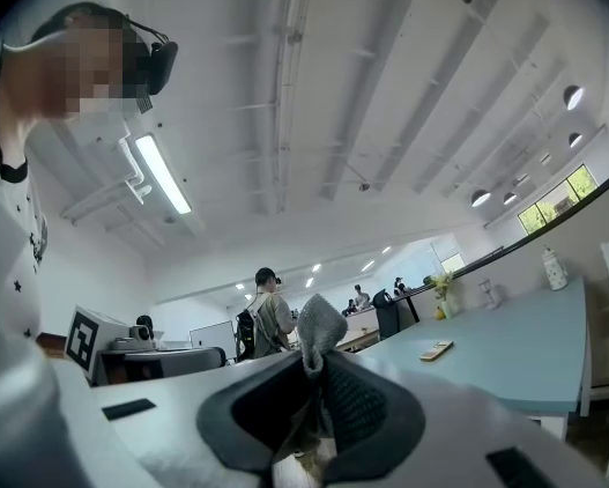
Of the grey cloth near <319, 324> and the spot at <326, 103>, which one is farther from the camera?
The spot at <326, 103> lies farther out.
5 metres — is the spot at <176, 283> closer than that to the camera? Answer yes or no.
yes
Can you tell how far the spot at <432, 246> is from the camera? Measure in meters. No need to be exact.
It's about 5.1 metres away.
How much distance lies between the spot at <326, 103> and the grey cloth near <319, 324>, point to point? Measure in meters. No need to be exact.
They're about 2.9 metres apart.
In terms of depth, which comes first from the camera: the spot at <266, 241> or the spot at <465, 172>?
The spot at <266, 241> is closer to the camera.
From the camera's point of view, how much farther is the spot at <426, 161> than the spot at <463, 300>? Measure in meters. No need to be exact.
2.8 metres behind.
